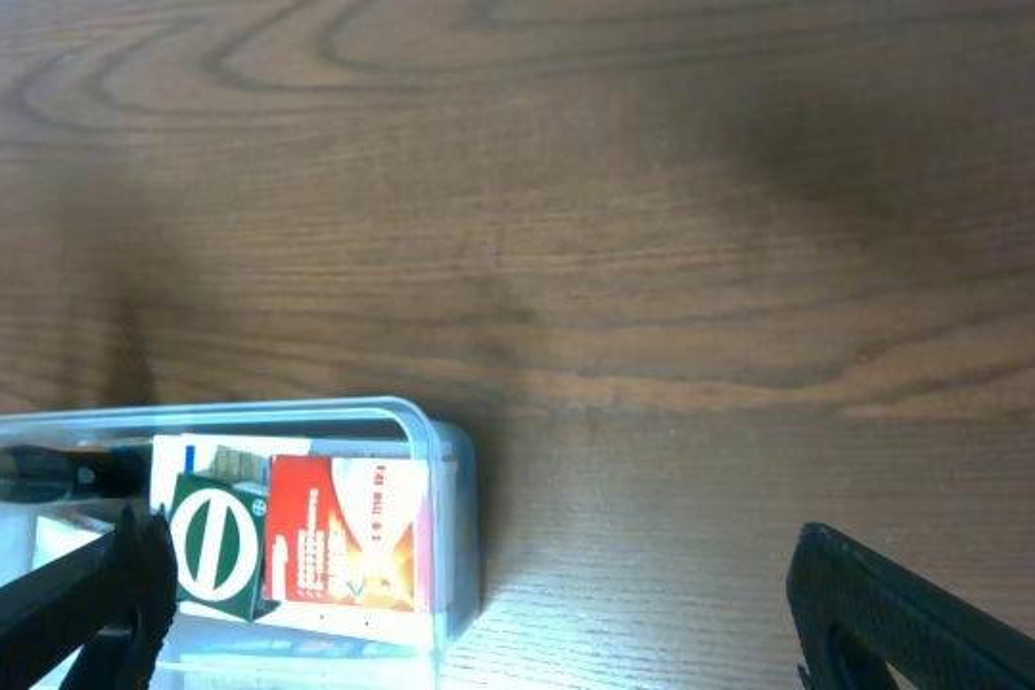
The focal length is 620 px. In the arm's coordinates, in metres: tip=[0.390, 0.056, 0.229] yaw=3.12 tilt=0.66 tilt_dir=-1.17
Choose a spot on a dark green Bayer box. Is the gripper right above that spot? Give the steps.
Dark green Bayer box: pixel (215, 508)
Where the gripper would land: (624, 486)
Gap right in the picture ≈ -0.203 m
Gap up in the picture ≈ -0.013 m
Picture right, in the arm's axes = (cos(yaw), sin(yaw)) = (cos(3.12), sin(3.12)) = (-1.000, 0.022)
Picture up, in the arm's axes = (-sin(yaw), cos(yaw)) = (-0.022, -1.000)
Move = gap right · picture right + gap up · picture up = -0.203 · (-1.000, 0.022) + (-0.013) · (-0.022, -1.000) = (0.203, 0.009) m
Target = tip + move = (0.390, 0.056) + (0.203, 0.009) = (0.593, 0.065) m
Length of the move = √(0.203² + 0.009²) = 0.203 m
Lined up (within 0.02 m)? 0.203 ≥ 0.02, so no
